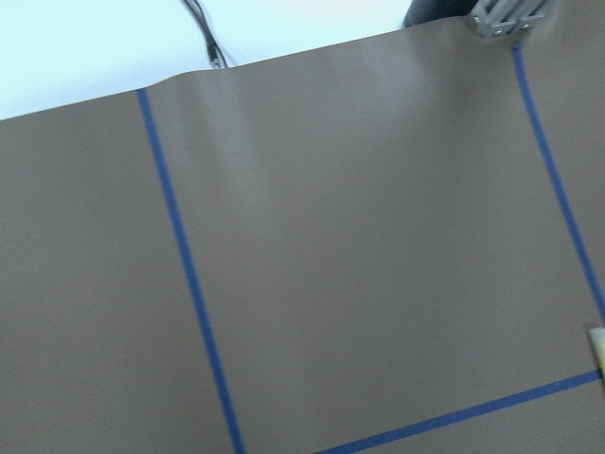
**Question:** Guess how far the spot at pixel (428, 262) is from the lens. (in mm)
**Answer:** 452 mm.

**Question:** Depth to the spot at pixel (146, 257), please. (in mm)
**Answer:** 444 mm.

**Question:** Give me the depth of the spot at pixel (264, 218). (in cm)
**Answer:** 45.2 cm.

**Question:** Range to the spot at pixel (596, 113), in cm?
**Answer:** 47.5 cm.

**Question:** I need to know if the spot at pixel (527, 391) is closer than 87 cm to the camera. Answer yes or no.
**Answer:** Yes.

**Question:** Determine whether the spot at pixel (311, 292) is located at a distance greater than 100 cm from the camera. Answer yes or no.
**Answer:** No.

